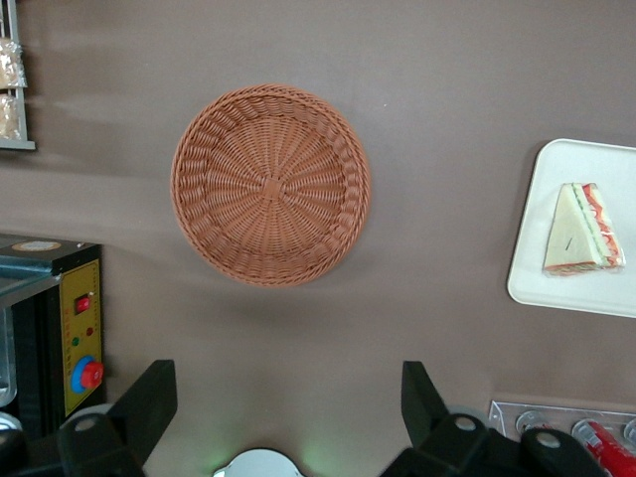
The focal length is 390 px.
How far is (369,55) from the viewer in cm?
56.9

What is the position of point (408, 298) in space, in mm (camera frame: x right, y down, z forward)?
(148, 92, 645)

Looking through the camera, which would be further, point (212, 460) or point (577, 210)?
point (212, 460)

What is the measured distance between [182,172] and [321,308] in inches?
12.17

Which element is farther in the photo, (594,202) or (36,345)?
(594,202)

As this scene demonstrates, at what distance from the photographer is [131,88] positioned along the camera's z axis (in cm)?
58.8

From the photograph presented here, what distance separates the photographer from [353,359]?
670mm

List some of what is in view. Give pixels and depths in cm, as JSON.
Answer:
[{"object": "red button", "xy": [82, 304], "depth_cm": 59.6}]

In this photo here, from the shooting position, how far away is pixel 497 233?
61.8 cm

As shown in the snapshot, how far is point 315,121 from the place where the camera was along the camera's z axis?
0.561m

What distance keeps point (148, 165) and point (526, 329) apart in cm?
68.0

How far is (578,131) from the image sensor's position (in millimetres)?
582

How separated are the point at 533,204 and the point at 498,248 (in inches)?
3.42

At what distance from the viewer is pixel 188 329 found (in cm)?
66.8

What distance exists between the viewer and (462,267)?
632 mm

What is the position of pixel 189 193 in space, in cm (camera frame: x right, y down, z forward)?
(-19.9, -7.6, 58.3)

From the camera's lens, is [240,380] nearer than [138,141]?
No

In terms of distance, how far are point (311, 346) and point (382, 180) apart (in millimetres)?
305
